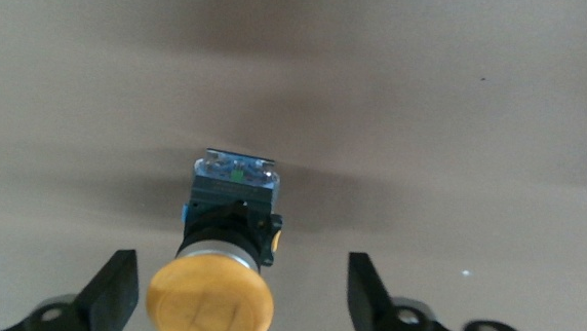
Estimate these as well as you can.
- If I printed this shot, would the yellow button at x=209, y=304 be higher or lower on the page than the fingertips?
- In the shot, the yellow button at x=209, y=304 appears lower than the fingertips.
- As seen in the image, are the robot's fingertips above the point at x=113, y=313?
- Yes.
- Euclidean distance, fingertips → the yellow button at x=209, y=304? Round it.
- I estimate 2 inches.
